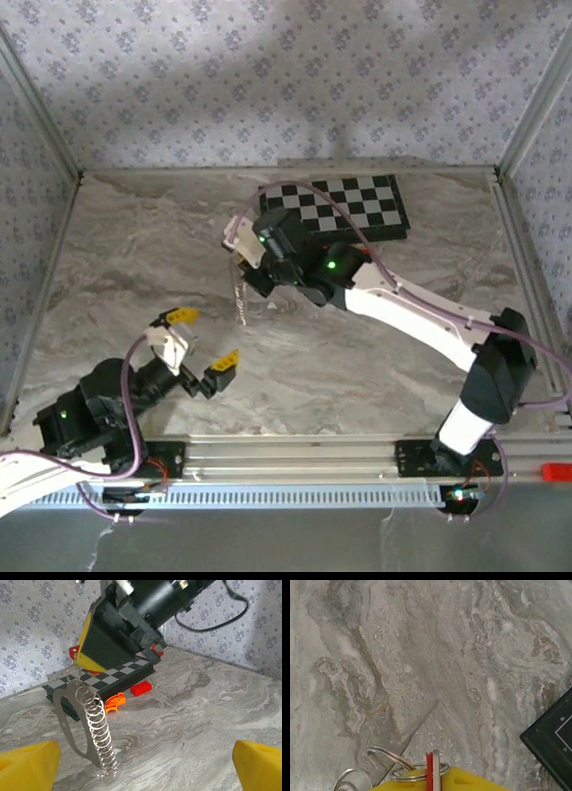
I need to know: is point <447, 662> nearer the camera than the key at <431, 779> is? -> No
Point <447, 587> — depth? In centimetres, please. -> 43.6 cm
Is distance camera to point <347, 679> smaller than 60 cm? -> Yes
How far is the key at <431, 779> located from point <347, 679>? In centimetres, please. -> 28.9 cm
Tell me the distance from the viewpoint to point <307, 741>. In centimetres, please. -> 31.0 cm
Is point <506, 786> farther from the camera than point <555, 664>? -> No
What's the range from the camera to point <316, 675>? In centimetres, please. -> 34.0 cm
